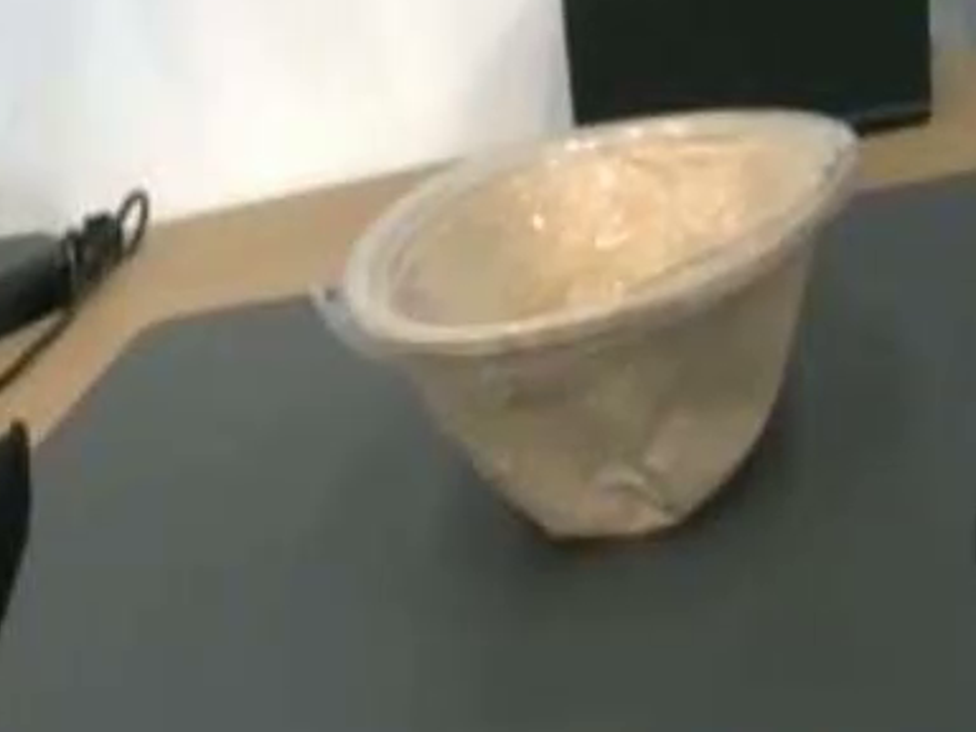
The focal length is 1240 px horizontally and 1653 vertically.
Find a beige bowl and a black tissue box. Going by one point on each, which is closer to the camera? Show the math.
Beige bowl: at (588, 379), depth: about 31.8 cm
Black tissue box: at (801, 11), depth: about 66.9 cm
Depths: 31.8 < 66.9
Answer: beige bowl
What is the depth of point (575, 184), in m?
0.459
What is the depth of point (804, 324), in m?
0.475
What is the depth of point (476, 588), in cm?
37.4
